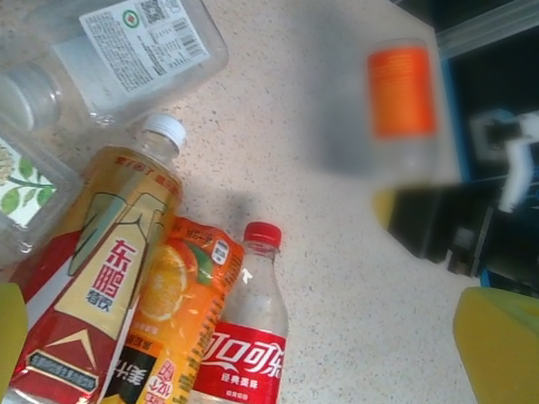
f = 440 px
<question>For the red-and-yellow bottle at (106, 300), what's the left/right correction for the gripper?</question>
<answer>Left: 69 millimetres.</answer>
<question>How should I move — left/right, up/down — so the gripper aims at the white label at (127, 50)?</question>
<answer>Left: 75 millimetres, up: 0 millimetres.</answer>
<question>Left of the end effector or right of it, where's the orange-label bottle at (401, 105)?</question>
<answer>Right.</answer>
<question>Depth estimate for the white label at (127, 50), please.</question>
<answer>287 millimetres.</answer>
